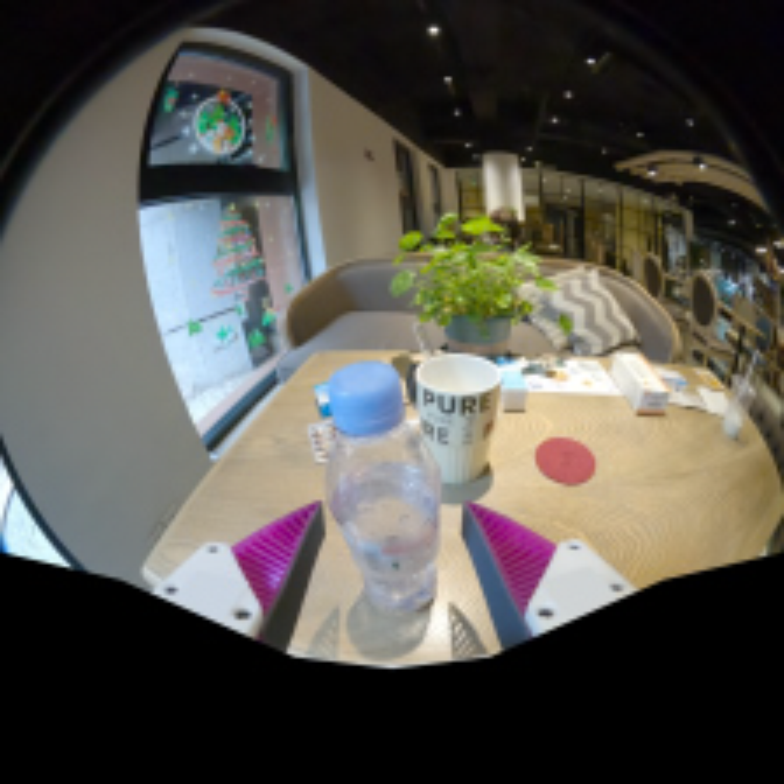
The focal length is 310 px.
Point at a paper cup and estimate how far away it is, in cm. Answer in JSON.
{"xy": [456, 418], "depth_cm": 29.3}
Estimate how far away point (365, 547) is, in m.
0.143
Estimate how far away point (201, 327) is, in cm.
101.7
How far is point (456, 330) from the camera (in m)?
0.546
